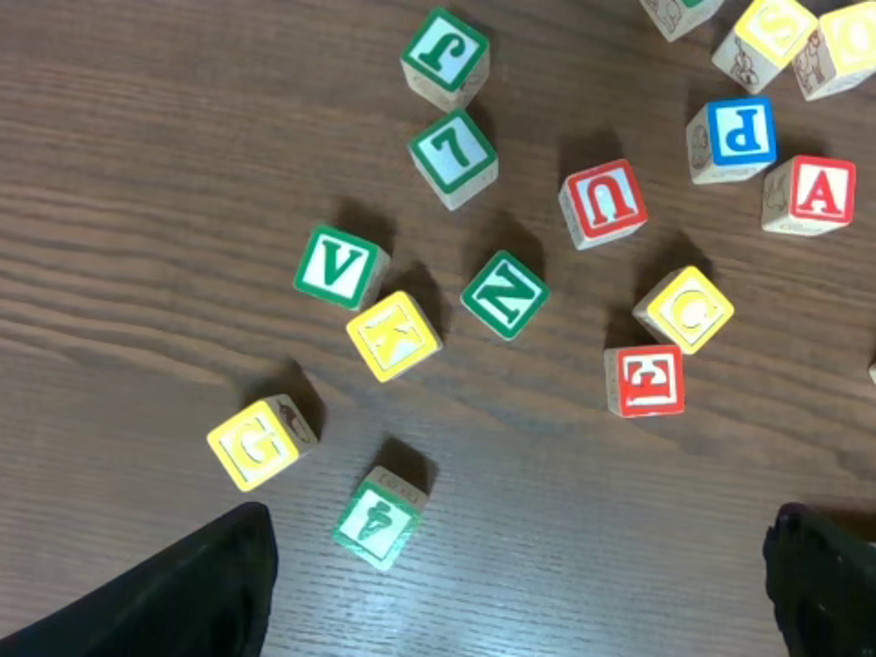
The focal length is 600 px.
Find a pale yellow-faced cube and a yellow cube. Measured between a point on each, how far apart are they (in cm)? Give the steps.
Pale yellow-faced cube: pixel (263, 438), depth: about 25.3 cm
Yellow cube: pixel (685, 311), depth: about 26.3 cm
Difference across the image: about 19.1 cm
Depth difference = 26.3 - 25.3 = 1.0 cm
Distance = sqrt(difference across the image^2 + depth difference^2) = sqrt(19.1^2 + 1.0^2) = 19.1 cm
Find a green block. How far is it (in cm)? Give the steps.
Pixel: (506, 292)
Edges: (482, 322), (528, 270)
Size in the image = sqrt((528 - 482)^2 + (322 - 270)^2) = 69 px
True size: about 3.0 cm
Distance = focal length * true size / size in the image = 600 * 3.0 / 69 = 26.1 cm
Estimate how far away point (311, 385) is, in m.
0.285
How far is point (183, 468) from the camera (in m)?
0.281
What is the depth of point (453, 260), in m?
0.290
